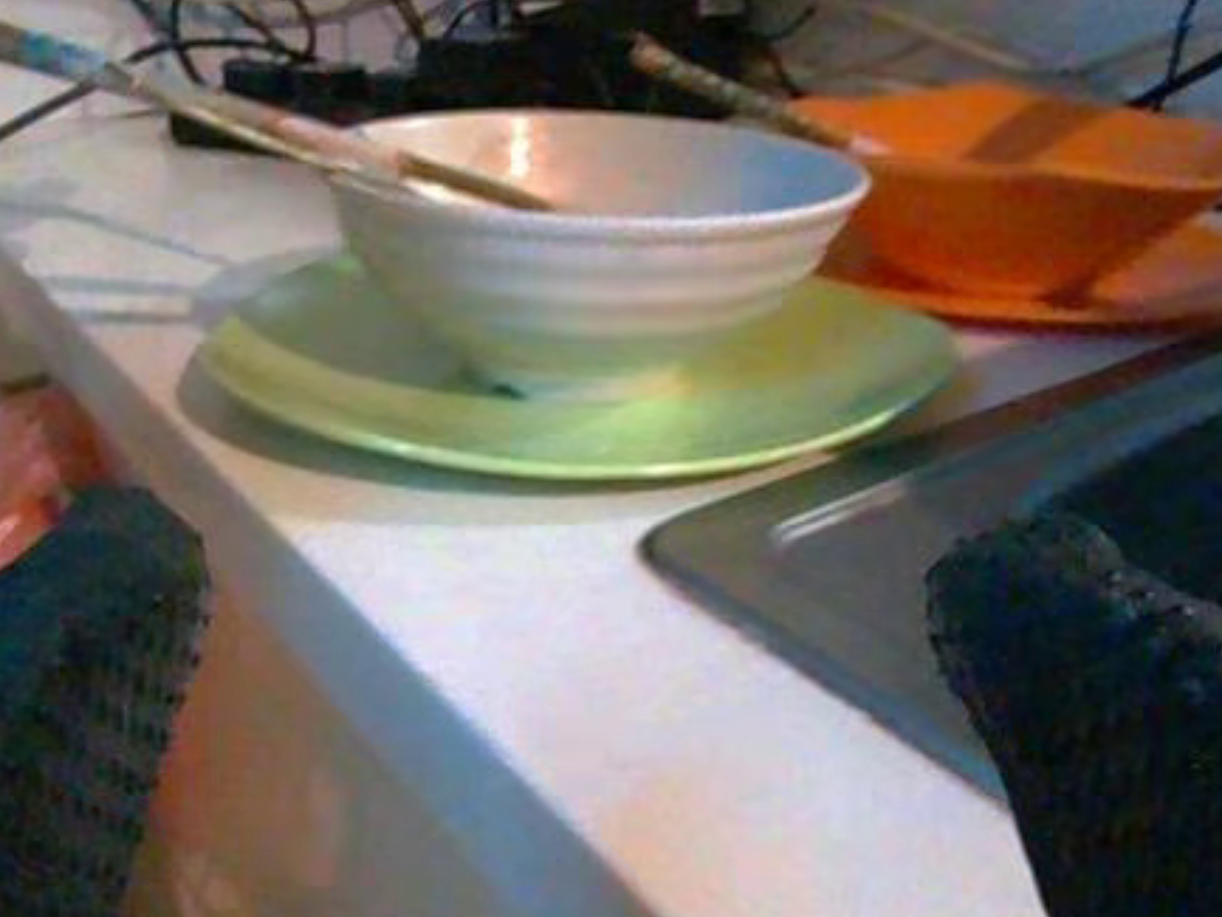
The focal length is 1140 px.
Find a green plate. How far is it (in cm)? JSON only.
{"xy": [320, 354], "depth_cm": 34.2}
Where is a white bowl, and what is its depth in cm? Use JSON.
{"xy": [690, 227], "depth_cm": 26.2}
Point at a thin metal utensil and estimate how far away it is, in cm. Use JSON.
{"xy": [269, 128], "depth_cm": 31.4}
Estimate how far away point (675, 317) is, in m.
0.285
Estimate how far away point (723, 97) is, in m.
0.408
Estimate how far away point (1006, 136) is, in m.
0.493
